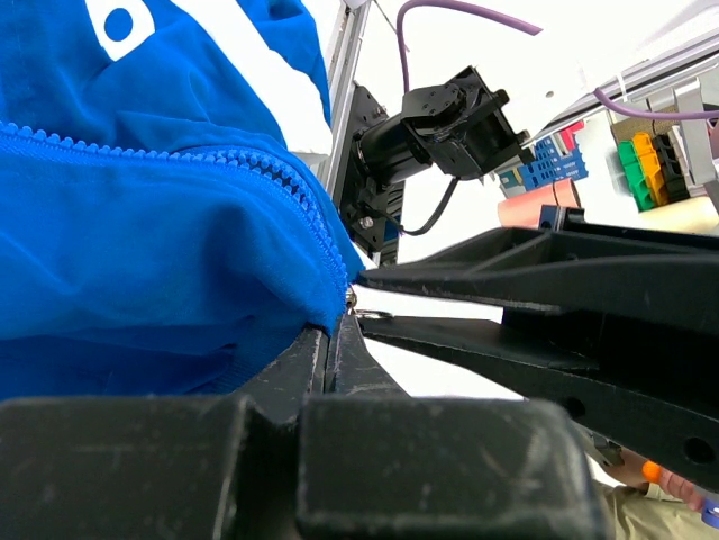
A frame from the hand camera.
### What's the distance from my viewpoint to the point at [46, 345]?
roughly 14 cm

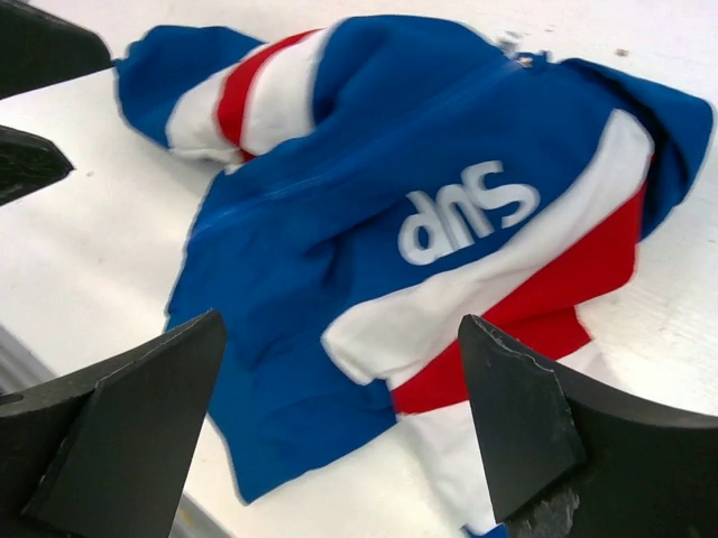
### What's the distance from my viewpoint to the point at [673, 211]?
roughly 29 cm

